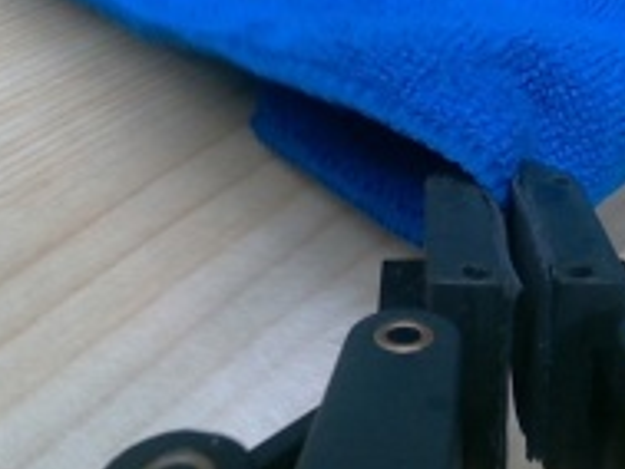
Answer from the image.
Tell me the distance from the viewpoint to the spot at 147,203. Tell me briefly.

The depth is 0.145 m.

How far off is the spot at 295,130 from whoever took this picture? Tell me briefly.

Close to 0.144 m.

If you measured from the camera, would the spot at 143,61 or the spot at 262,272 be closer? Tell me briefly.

The spot at 262,272, by the look of it.

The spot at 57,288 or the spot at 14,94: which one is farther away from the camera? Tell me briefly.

My answer is the spot at 14,94.

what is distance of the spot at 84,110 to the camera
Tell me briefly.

Its depth is about 0.157 m.

